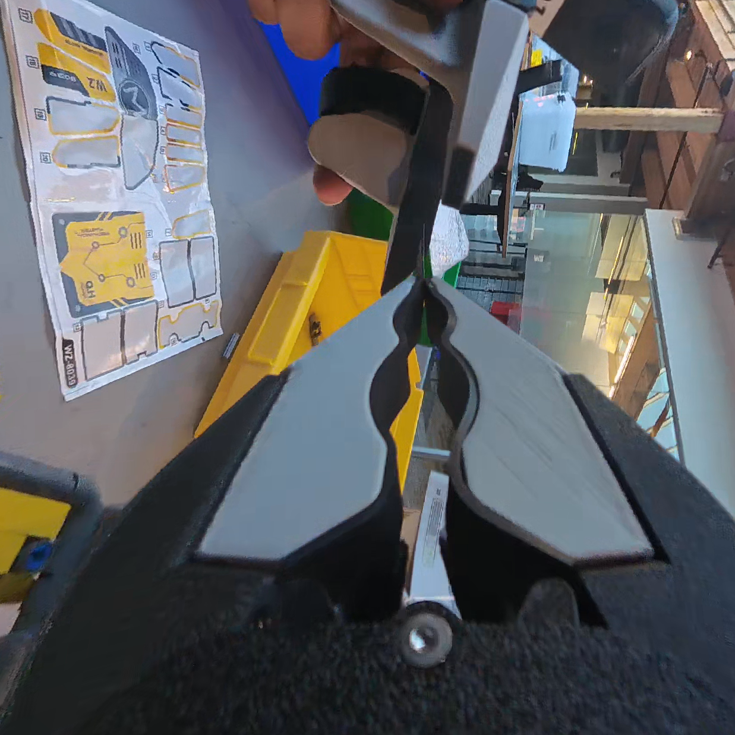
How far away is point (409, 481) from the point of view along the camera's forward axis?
330.4 centimetres

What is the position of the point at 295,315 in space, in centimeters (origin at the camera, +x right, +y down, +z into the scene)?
(-5.1, -4.3, 38.3)

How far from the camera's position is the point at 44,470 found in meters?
0.128

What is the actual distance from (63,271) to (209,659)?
0.250 meters

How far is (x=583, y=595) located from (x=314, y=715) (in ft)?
0.110

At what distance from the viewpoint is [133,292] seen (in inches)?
11.69

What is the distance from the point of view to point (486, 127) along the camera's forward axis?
12.3 centimetres

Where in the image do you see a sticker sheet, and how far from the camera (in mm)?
(113, 179), 271 mm

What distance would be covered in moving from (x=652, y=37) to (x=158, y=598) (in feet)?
0.865

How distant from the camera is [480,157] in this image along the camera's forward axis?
0.406 ft

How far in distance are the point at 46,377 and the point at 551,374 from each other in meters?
0.250

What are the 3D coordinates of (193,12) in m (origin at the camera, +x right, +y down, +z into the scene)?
(-0.107, -0.227, 0.304)

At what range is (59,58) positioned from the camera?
0.761 feet

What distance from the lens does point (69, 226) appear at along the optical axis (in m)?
0.253

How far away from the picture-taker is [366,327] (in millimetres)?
110
